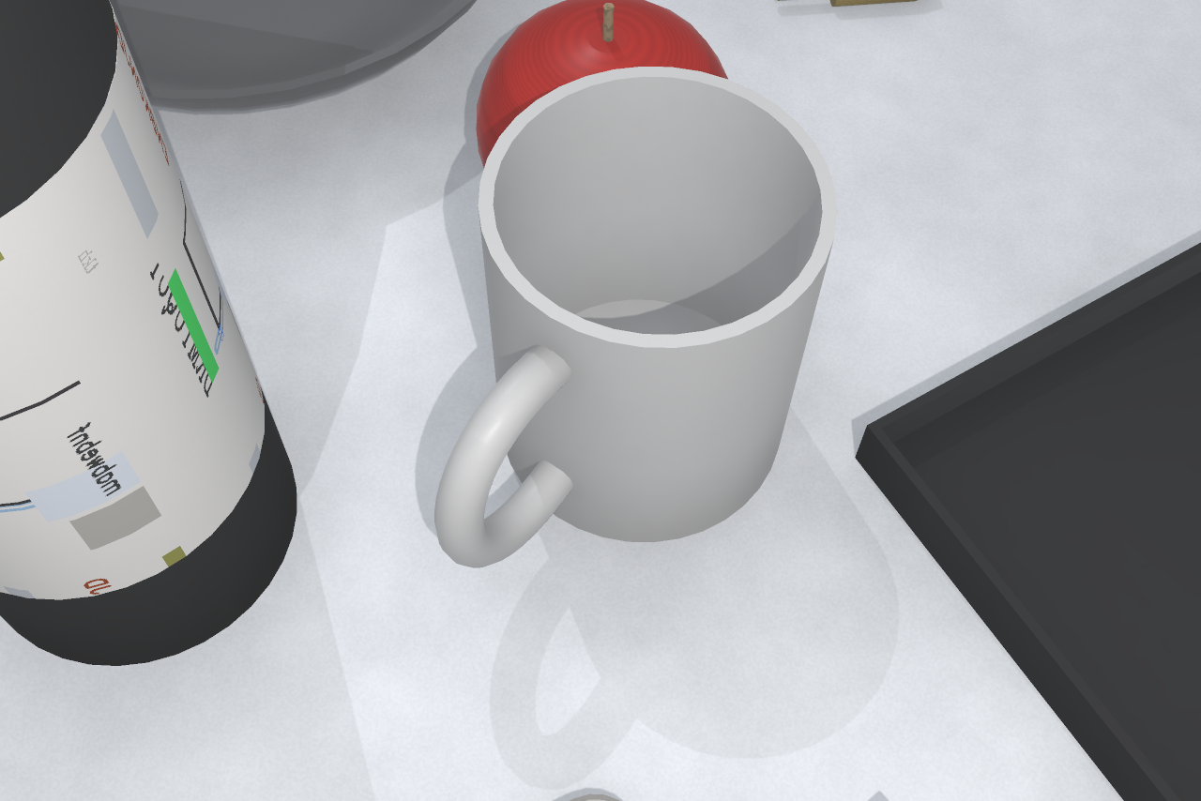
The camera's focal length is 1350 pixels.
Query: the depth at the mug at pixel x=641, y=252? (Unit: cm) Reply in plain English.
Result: Estimated at 34.1cm.
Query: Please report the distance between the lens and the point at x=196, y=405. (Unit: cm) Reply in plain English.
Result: That's 25.4cm.
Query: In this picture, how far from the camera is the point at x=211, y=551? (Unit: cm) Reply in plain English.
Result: Its depth is about 28.7cm.
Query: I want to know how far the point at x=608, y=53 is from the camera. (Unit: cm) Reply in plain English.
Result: The camera is 32.4cm from the point at x=608, y=53.
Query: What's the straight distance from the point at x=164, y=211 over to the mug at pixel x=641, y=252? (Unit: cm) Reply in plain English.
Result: Straight line: 14.3cm.
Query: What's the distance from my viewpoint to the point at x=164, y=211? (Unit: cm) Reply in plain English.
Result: It's roughly 22.5cm from the lens.
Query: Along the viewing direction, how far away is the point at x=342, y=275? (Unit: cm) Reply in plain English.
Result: Approximately 36.6cm.
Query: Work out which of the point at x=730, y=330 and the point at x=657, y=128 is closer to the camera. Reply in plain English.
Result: It's the point at x=730, y=330.
